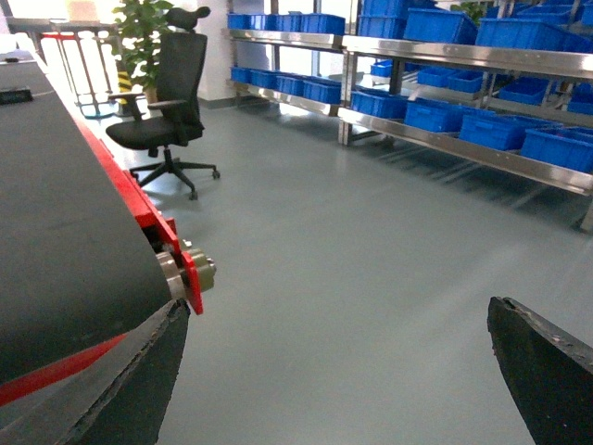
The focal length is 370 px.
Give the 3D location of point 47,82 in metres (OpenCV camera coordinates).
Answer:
(-1.108, -0.644, 1.610)

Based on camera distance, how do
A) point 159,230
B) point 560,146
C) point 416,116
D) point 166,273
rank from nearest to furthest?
1. point 166,273
2. point 159,230
3. point 560,146
4. point 416,116

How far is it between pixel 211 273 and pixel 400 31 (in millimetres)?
2610

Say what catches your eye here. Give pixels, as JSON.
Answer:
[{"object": "floor", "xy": [371, 241]}]

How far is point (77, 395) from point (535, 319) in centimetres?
9.9

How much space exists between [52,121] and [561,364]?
1314 mm

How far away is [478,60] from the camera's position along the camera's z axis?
214.1 centimetres

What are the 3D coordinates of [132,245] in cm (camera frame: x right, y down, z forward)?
(-24.3, 2.0, 52.8)

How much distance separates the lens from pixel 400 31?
2.552m

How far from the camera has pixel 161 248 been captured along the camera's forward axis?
1.897 feet

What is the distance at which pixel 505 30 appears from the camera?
81.01 inches

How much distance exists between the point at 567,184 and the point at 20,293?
238.4 cm

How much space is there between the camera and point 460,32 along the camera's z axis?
87.93 inches

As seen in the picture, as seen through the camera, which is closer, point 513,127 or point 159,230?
point 159,230

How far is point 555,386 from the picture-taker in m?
0.079

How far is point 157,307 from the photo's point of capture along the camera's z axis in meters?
0.489

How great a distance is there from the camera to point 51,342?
0.423 m

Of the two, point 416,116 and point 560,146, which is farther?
point 416,116
